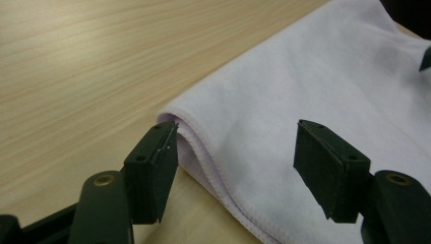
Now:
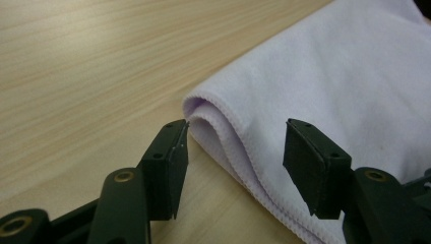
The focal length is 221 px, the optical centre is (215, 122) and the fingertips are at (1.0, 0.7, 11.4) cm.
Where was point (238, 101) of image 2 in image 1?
[208, 116]
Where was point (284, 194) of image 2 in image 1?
[253, 204]
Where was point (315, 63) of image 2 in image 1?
[290, 74]
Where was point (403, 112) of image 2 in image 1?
[375, 118]
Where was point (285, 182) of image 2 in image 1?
[255, 192]
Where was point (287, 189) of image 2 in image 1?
[257, 199]
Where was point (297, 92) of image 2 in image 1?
[270, 103]
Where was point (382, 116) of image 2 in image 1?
[355, 122]
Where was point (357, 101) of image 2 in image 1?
[330, 109]
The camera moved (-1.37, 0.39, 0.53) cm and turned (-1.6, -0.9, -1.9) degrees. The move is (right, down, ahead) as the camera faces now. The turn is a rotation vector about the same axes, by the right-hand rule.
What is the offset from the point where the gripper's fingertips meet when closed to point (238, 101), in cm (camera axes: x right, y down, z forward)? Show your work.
In image 1: (208, 116)
Lens distortion: small
With the camera's turn undone = (208, 116) rotated by (1.6, 0.9, 1.9) degrees = (212, 110)
Shift in x = 212 - 238 = -26 px
Pixels from centre = 212 - 215 = -3 px
Depth = (focal length * move right - pixels from centre * move ahead) / shift = (221 * (-1.37) - (-3) * 0.53) / (-26) = (-302.77 - (-1.59)) / (-26) = -301.18 / (-26) = 11.6 cm
Right of the camera = (x - centre x) * depth / focal length = (238 - 215) * 11.6 / 221 = 1.2 cm
Down from the camera = (y - centre y) * depth / focal length = (101 - 122) * 11.6 / 221 = -1.1 cm
Offset = (right, down, depth) - fingertips = (1.2, -1.1, 11.6) - (1.0, 0.7, 11.4) = (0.2, -1.8, 0.2) cm
Would closing now pinch that exact spot? maybe
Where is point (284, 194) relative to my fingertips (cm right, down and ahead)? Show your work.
In image 1: (253, 204)
Lens distortion: small
With the camera's turn undone = (253, 204) rotated by (1.6, 0.9, 1.9) degrees = (254, 199)
Shift in x = 254 - 284 = -30 px
Pixels from centre = 254 - 215 = 39 px
Depth = (focal length * move right - pixels from centre * move ahead) / shift = (221 * (-1.37) - 39 * 0.53) / (-30) = (-302.77 - 20.67) / (-30) = -323.44 / (-30) = 10.8 cm
Right of the camera = (x - centre x) * depth / focal length = (284 - 215) * 10.8 / 221 = 3.4 cm
Down from the camera = (y - centre y) * depth / focal length = (194 - 122) * 10.8 / 221 = 3.5 cm
Offset = (right, down, depth) - fingertips = (3.4, 3.5, 10.8) - (1.0, 0.7, 11.4) = (2.4, 2.8, -0.6) cm
Would closing now pinch that exact spot? no
